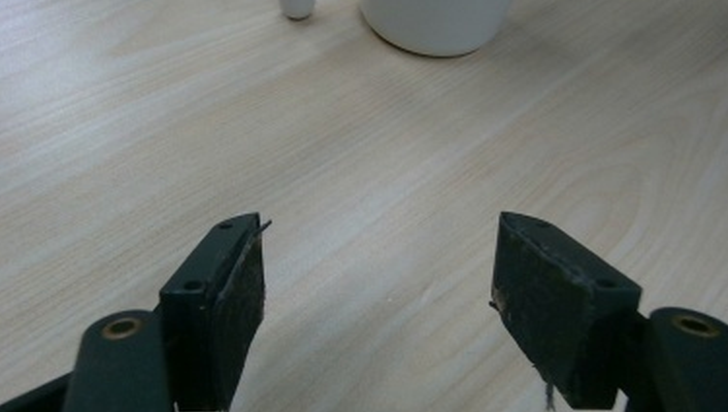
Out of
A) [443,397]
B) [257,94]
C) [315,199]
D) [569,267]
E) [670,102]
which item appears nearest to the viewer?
[569,267]

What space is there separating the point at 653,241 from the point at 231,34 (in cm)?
19.5

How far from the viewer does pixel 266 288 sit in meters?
0.131

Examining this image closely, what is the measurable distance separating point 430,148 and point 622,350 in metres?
0.112

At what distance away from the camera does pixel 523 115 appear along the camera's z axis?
0.186m

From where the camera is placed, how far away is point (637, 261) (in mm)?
152

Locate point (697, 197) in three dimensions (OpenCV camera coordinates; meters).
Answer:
(0.133, -0.003, 0.172)

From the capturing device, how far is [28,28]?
0.595 ft

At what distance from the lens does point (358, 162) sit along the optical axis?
0.162 meters

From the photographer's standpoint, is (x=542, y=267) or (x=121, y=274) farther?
(x=121, y=274)

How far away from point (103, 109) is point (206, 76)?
42 millimetres

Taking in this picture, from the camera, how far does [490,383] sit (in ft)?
0.406

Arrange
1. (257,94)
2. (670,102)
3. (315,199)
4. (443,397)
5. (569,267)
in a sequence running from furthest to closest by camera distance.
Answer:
(670,102)
(257,94)
(315,199)
(443,397)
(569,267)

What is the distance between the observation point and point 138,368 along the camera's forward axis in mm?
56

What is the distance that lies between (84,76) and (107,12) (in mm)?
44

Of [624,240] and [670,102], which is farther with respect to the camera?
[670,102]

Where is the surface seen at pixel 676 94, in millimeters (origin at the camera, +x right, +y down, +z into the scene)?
(148, -53, 205)

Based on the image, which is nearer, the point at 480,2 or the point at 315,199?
the point at 315,199

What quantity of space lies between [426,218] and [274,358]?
0.070 metres

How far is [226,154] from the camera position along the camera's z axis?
0.157 meters

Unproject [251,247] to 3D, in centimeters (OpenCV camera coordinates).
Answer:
(-2.3, 0.9, 8.6)

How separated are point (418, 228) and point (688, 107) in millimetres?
151

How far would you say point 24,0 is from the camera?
0.191m
